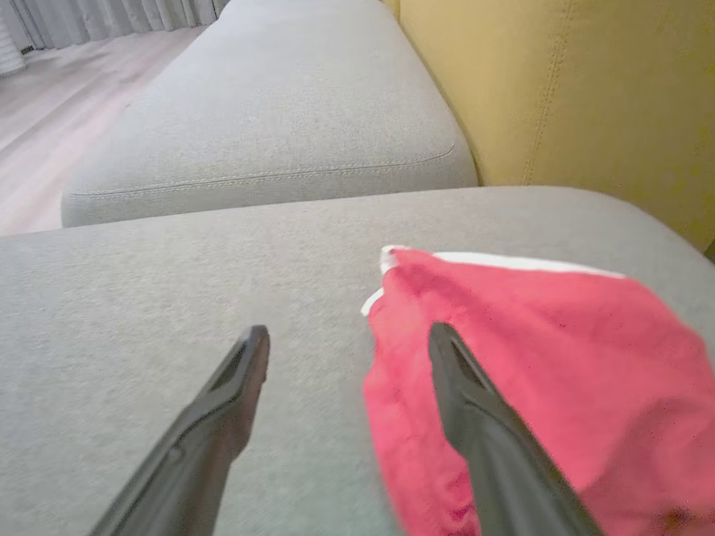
farther one between the spot at (33, 51) and the spot at (576, 430) = The spot at (33, 51)
farther one between the spot at (256, 135) and the spot at (622, 385) = The spot at (256, 135)
farther one between the spot at (33, 111) and the spot at (559, 54) = The spot at (33, 111)
the spot at (460, 312) depth = 18 cm
the spot at (33, 51) → the spot at (622, 385) length = 422 cm
